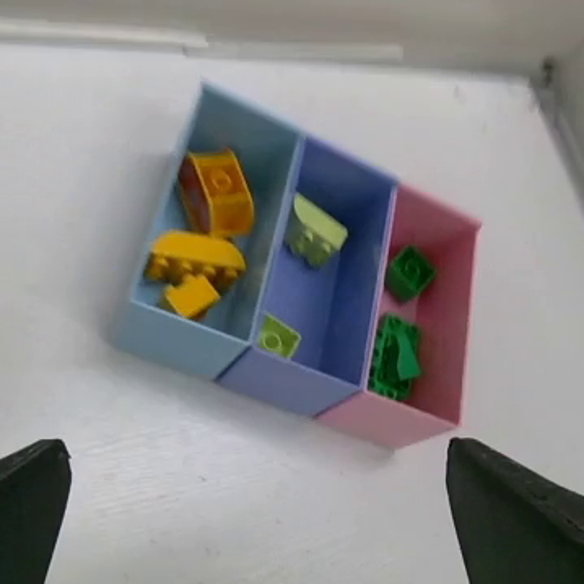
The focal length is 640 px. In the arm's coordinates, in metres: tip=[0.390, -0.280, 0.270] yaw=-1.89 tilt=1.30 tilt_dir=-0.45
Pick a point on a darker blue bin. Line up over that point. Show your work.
Darker blue bin: at (347, 277)
Spot straight below the gripper: (93, 563)
Offset right in the picture ≈ 0.158 m
Offset up in the picture ≈ 0.207 m
Picture right, in the arm's axes = (cos(yaw), sin(yaw)) = (cos(-1.89), sin(-1.89)) = (-0.314, -0.949)
Picture up, in the arm's axes = (-sin(yaw), cos(yaw)) = (0.949, -0.314)
Move = offset right · picture right + offset up · picture up = 0.158 · (-0.314, -0.949) + 0.207 · (0.949, -0.314) = (0.147, -0.215) m
Target = tip + move = (0.390, -0.280) + (0.147, -0.215) = (0.537, -0.495) m
Length of the move = √(0.147² + (-0.215)²) = 0.260 m
Lined up before the move (within 0.02 m)? 0.260 ≥ 0.02, so no
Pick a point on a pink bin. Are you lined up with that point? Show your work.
Pink bin: at (444, 334)
Spot straight below the gripper: (93, 563)
Offset right in the picture ≈ 0.225 m
Offset up in the picture ≈ 0.163 m
Picture right, in the arm's axes = (cos(yaw), sin(yaw)) = (cos(-1.89), sin(-1.89)) = (-0.314, -0.949)
Picture up, in the arm's axes = (-sin(yaw), cos(yaw)) = (0.949, -0.314)
Move = offset right · picture right + offset up · picture up = 0.225 · (-0.314, -0.949) + 0.163 · (0.949, -0.314) = (0.084, -0.265) m
Target = tip + move = (0.390, -0.280) + (0.084, -0.265) = (0.474, -0.545) m
Length of the move = √(0.084² + (-0.265)²) = 0.278 m
Lined up (within 0.02 m)? 0.278 ≥ 0.02, so no
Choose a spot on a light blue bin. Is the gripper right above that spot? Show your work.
Light blue bin: at (143, 318)
Spot straight below the gripper: (93, 563)
Offset right in the picture ≈ 0.006 m
Offset up in the picture ≈ 0.128 m
Picture right, in the arm's axes = (cos(yaw), sin(yaw)) = (cos(-1.89), sin(-1.89)) = (-0.314, -0.949)
Picture up, in the arm's axes = (-sin(yaw), cos(yaw)) = (0.949, -0.314)
Move = offset right · picture right + offset up · picture up = 0.006 · (-0.314, -0.949) + 0.128 · (0.949, -0.314) = (0.120, -0.046) m
Target = tip + move = (0.390, -0.280) + (0.120, -0.046) = (0.510, -0.326) m
Length of the move = √(0.120² + (-0.046)²) = 0.129 m
Lined up (within 0.02 m)? 0.129 ≥ 0.02, so no
